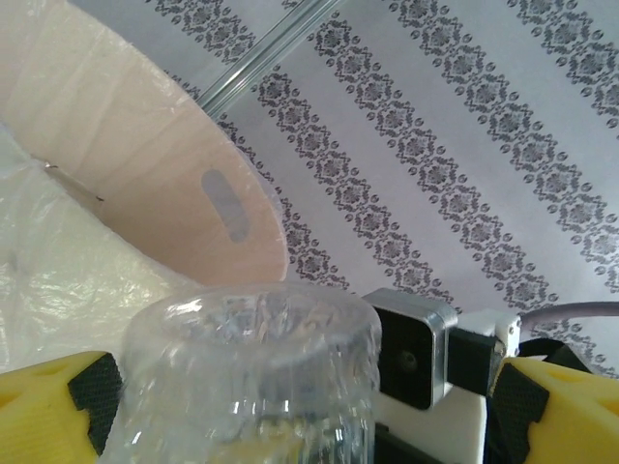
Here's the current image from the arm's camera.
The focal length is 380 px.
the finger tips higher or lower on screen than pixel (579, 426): Higher
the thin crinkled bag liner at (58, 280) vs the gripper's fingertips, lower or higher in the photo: Higher
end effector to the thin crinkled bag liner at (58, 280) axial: 6 cm
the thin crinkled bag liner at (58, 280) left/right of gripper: Left
